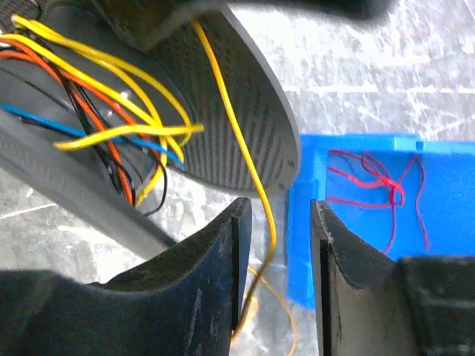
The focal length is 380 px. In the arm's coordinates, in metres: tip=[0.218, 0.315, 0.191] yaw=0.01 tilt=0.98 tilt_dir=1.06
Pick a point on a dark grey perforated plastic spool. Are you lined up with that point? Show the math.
Dark grey perforated plastic spool: at (217, 166)
Spot straight below the gripper: (148, 172)
Gap right in the image ≈ 0.003 m
Gap up in the image ≈ 0.012 m
Image right, in the arm's axes = (cos(yaw), sin(yaw)) = (cos(0.01), sin(0.01)) = (1.000, 0.010)
Image up, in the arm's axes = (-sin(yaw), cos(yaw)) = (-0.010, 1.000)
Move = gap right × image right + gap up × image up = 0.003 × (1.000, 0.010) + 0.012 × (-0.010, 1.000) = (0.003, 0.012) m
Target = tip + move = (0.218, 0.315) + (0.003, 0.012) = (0.221, 0.327) m
Distance to move = √(0.003² + 0.012²) = 0.012 m
Lined up (within 0.02 m)? 0.012 < 0.02, so yes
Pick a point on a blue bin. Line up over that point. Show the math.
Blue bin: at (465, 196)
Spot straight below the gripper: (148, 172)
Gap right in the image ≈ 0.345 m
Gap up in the image ≈ -0.044 m
Image right, in the arm's axes = (cos(yaw), sin(yaw)) = (cos(0.01), sin(0.01)) = (1.000, 0.010)
Image up, in the arm's axes = (-sin(yaw), cos(yaw)) = (-0.010, 1.000)
Move = gap right × image right + gap up × image up = 0.345 × (1.000, 0.010) + (-0.044) × (-0.010, 1.000) = (0.345, -0.041) m
Target = tip + move = (0.218, 0.315) + (0.345, -0.041) = (0.563, 0.274) m
Distance to move = √(0.345² + (-0.041)²) = 0.347 m
Lined up to begin with (within 0.02 m)? 0.347 ≥ 0.02, so no
